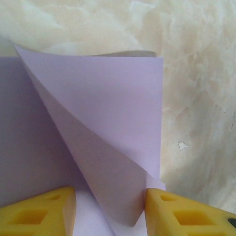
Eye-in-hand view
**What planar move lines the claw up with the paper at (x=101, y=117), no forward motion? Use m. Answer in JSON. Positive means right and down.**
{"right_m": -0.004, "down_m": -0.031}

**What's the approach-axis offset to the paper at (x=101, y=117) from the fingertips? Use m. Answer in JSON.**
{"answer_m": 0.021}

